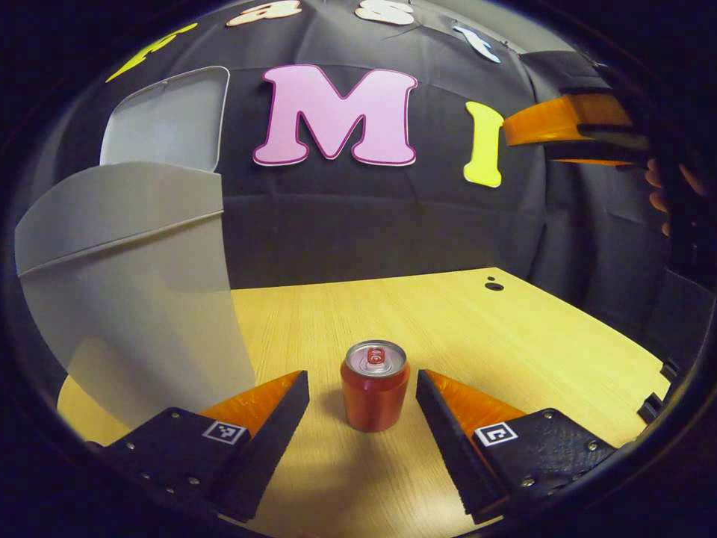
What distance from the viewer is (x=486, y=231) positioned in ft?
2.043

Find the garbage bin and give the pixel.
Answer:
(130, 299)

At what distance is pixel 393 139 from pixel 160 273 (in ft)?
1.723

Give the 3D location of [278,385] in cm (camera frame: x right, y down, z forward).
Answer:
(-4.8, 7.8, 12.1)

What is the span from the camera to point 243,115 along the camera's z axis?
1.200 feet

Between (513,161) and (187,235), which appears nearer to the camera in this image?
(187,235)

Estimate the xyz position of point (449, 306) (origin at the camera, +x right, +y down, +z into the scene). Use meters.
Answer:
(0.198, 0.092, 0.484)

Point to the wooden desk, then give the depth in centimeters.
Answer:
(482, 336), 37.5 centimeters

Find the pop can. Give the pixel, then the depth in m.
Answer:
(375,385), 0.176 m

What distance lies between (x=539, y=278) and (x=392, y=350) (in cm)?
85.9

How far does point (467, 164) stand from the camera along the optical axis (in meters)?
0.522

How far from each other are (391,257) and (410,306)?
168 millimetres

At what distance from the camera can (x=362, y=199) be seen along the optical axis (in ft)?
1.699

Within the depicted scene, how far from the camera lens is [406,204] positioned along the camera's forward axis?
54.3 cm

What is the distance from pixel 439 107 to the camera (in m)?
0.445

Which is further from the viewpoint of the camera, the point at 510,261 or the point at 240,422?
the point at 510,261

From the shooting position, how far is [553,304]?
1.514ft

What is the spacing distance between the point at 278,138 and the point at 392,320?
48.3 cm

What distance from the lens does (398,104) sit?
42.2cm
